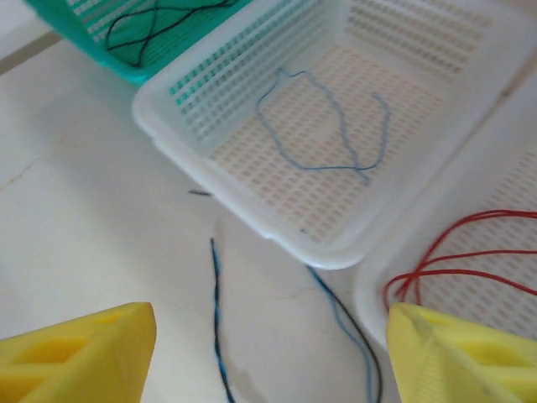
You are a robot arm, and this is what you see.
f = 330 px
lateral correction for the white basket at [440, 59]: right
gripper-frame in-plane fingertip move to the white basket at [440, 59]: 20.9 centimetres to the right; 4.8 centimetres up
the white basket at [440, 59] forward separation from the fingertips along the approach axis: 37.1 centimetres
